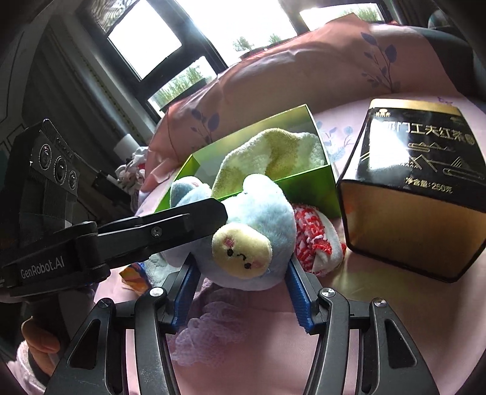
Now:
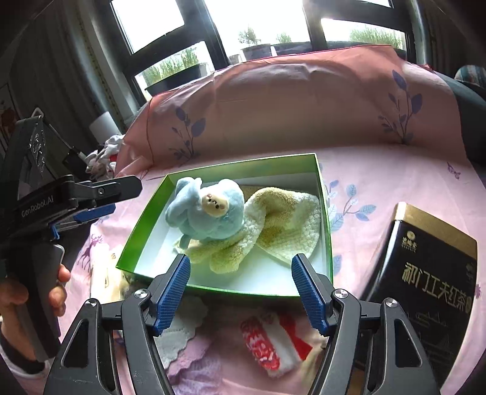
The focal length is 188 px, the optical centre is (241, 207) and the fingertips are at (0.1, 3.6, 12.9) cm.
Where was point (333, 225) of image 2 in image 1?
[336, 155]
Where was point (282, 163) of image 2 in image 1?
[281, 118]
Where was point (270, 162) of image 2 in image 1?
[271, 120]
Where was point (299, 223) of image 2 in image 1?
[306, 158]
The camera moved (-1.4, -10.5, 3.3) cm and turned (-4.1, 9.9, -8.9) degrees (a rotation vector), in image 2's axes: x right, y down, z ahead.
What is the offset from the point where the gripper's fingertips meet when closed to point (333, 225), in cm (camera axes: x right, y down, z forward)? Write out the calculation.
Match in image 1: (336, 155)
Lens distortion: too large to triangulate
Depth by eye ≈ 24.2 cm
Right of the camera ≈ 12.9 cm
Down from the camera ≈ 2.5 cm
Offset = (right, down, depth) - fingertips = (12.9, 2.5, 24.2) - (0.1, 3.6, 12.9) = (12.8, -1.1, 11.3) cm
Would closing now pinch that exact spot? no
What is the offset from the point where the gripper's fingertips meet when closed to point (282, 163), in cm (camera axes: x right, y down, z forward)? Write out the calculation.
Match in image 1: (281, 118)
Lens distortion: too large to triangulate
Depth by eye ≈ 27.0 cm
Right of the camera ≈ 6.0 cm
Down from the camera ≈ -6.7 cm
Offset = (right, down, depth) - fingertips = (6.0, -6.7, 27.0) - (0.1, 3.6, 12.9) = (5.9, -10.3, 14.1) cm
Would closing now pinch that exact spot? no
